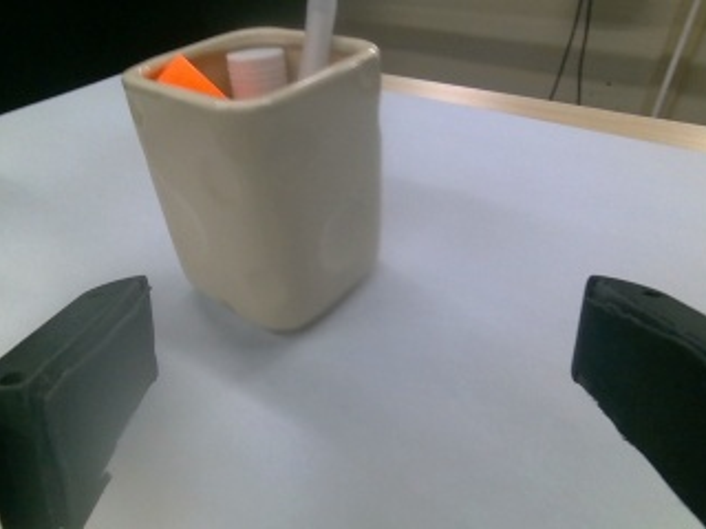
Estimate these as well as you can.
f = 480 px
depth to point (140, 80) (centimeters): 16
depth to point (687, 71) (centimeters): 122
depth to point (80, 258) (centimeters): 26
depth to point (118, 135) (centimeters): 40
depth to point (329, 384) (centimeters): 19
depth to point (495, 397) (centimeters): 19
